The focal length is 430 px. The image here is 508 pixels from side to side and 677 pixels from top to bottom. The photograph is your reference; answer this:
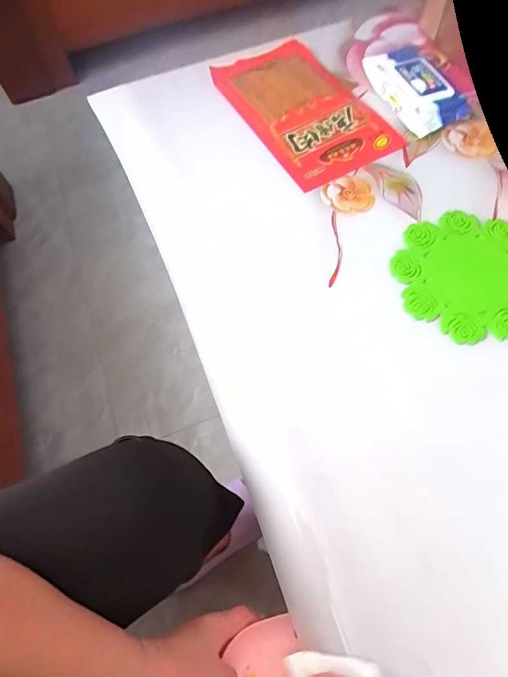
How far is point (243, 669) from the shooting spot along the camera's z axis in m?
0.386

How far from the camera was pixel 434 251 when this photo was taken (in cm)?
50.9

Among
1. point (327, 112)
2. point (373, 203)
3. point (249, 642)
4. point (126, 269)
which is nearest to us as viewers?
point (249, 642)

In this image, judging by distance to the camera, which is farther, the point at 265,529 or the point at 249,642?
the point at 265,529

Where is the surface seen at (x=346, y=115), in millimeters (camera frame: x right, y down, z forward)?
(133, -321, 622)

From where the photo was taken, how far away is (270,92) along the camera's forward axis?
648mm

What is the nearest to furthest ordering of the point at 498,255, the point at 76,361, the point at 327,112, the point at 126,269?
the point at 498,255
the point at 327,112
the point at 76,361
the point at 126,269

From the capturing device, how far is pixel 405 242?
0.517 m

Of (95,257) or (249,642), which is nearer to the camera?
(249,642)

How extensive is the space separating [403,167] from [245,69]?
1.032 ft

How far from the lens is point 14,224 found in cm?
114.5

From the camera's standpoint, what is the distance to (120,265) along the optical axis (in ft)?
3.538

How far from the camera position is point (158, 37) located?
1.864 metres

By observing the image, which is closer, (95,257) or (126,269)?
(126,269)

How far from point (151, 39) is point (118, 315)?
1.429 meters

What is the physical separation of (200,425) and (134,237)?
21.29 inches

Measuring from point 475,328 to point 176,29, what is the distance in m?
2.068

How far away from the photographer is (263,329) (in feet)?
1.678

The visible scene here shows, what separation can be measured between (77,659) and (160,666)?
0.212ft

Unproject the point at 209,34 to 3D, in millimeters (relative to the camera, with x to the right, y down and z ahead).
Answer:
(-209, -1441, 2049)

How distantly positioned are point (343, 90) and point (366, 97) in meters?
0.037

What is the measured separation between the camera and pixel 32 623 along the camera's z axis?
0.273 metres

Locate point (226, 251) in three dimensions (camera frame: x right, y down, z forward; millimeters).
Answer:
(-32, -103, 511)
